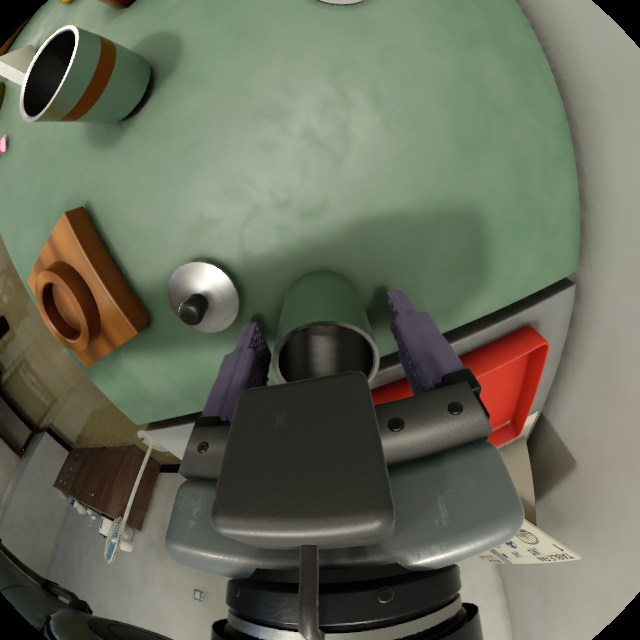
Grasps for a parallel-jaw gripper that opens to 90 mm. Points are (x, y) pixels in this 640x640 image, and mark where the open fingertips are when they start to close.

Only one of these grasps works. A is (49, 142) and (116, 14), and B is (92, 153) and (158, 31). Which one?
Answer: A

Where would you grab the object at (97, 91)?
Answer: [[57, 137], [114, 22]]

